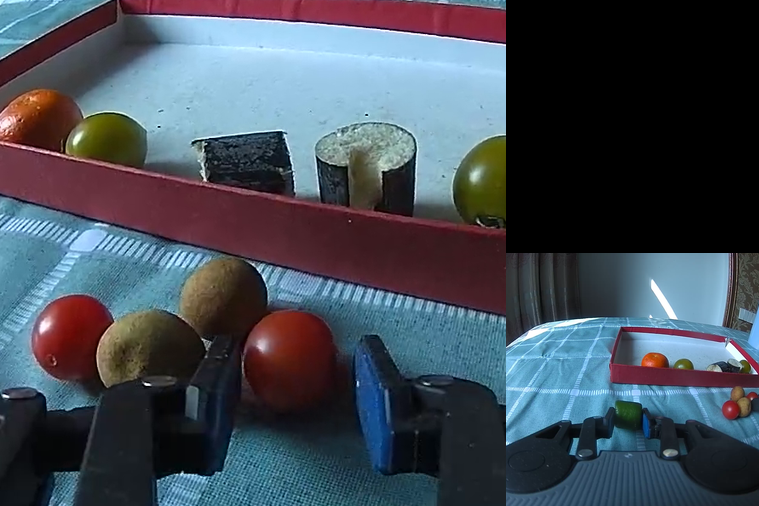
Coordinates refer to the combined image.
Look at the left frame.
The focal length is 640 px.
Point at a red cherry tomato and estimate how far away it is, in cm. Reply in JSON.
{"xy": [291, 360], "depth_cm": 16.2}
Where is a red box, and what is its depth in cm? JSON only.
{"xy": [261, 228], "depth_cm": 20.6}
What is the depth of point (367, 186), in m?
0.206
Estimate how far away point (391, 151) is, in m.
0.211
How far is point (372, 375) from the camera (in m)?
0.109
